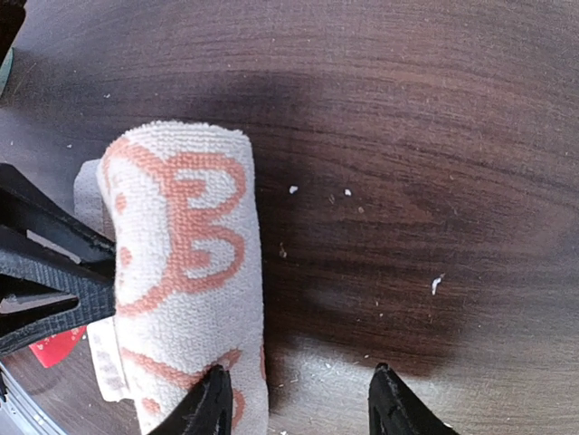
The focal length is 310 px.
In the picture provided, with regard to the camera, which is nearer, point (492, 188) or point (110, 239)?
point (492, 188)

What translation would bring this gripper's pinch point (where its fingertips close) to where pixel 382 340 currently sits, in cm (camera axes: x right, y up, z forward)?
(3.4, 0.5, 2.1)

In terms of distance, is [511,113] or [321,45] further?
[321,45]

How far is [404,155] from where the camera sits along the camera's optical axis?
108 mm

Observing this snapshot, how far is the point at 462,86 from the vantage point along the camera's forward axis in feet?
0.33

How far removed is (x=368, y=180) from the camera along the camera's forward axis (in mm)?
112

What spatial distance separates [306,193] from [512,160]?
8.3 centimetres

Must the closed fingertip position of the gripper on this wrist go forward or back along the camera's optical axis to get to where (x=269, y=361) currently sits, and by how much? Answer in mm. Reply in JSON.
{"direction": "forward", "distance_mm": 35}

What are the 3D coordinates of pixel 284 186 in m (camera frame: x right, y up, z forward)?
(-0.004, 0.012, 0.122)

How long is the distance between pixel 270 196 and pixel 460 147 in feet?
0.25

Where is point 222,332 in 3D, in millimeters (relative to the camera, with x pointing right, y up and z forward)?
(-21, -34, 85)

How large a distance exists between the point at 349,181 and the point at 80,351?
0.22m

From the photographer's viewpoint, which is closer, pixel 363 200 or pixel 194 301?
pixel 194 301

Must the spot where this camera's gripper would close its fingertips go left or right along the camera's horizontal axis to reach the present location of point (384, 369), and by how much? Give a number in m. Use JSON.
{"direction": "right", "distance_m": 0.026}

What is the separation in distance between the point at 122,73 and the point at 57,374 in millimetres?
254

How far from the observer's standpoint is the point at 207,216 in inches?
3.23

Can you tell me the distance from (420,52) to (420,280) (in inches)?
3.52

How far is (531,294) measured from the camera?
9.4cm

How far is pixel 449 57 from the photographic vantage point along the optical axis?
0.10 metres

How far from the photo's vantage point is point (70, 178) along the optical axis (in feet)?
0.54

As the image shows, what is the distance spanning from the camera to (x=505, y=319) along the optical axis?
0.10 m

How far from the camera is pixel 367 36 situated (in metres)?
0.11

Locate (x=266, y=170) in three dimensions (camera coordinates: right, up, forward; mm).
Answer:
(-11, 18, 124)

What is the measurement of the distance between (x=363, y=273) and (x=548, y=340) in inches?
3.55

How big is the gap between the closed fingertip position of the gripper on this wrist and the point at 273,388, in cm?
4.5
